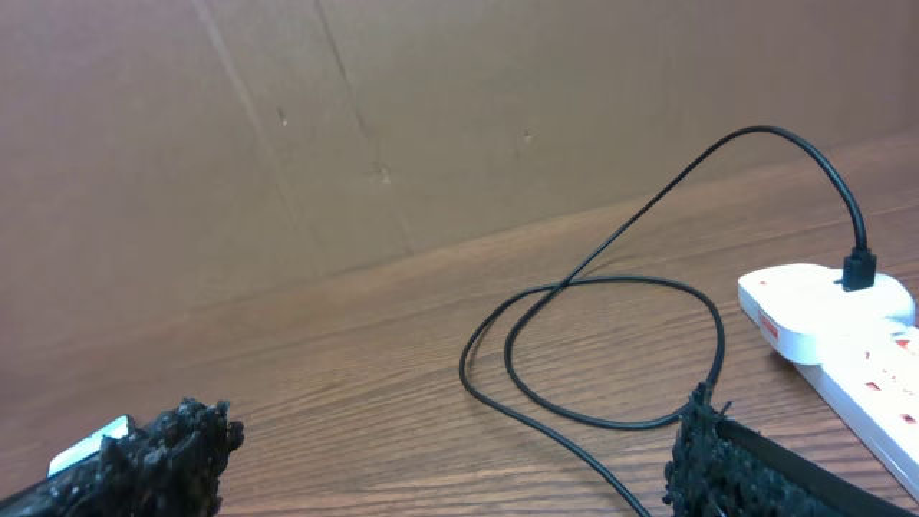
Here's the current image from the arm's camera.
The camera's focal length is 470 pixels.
the white adapter at <840, 331> L-R distance from jaws (inches): 8.5 right
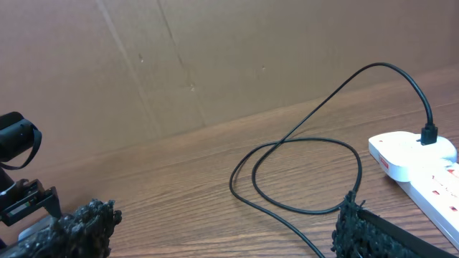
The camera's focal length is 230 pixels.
the white adapter L-R distance from jaws (inches): 8.5 right
